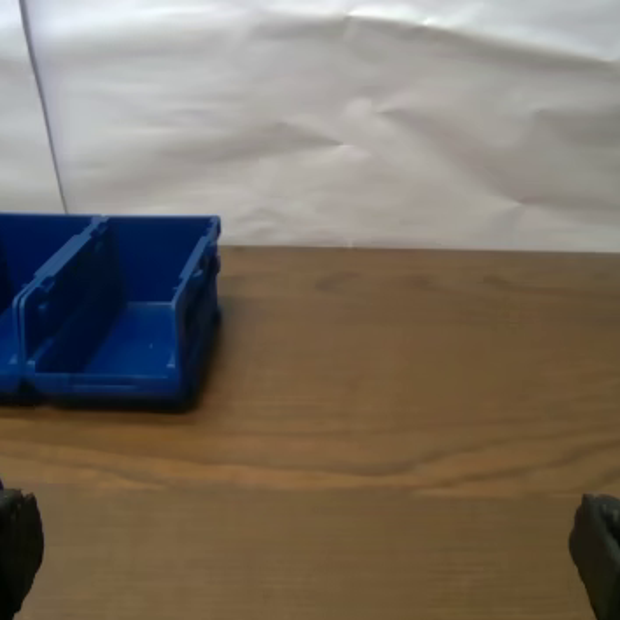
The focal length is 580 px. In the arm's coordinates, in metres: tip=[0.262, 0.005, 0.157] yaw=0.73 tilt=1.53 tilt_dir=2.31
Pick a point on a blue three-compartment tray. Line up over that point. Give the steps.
Blue three-compartment tray: at (53, 305)
Spot straight below the gripper: below the picture
Offset right in the picture ≈ -0.176 m
Offset up in the picture ≈ 0.254 m
Picture right, in the arm's axes = (cos(yaw), sin(yaw)) = (cos(0.73), sin(0.73)) = (0.745, 0.667)
Picture up, in the arm's axes = (-sin(yaw), cos(yaw)) = (-0.667, 0.745)
Move = offset right · picture right + offset up · picture up = -0.176 · (0.745, 0.667) + 0.254 · (-0.667, 0.745) = (-0.301, 0.072) m
New position = tip + move = (0.262, 0.005) + (-0.301, 0.072) = (-0.039, 0.077) m
Length of the move = √((-0.301)² + 0.072²) = 0.309 m
Lined up already (within 0.02 m)? 0.309 ≥ 0.02, so no
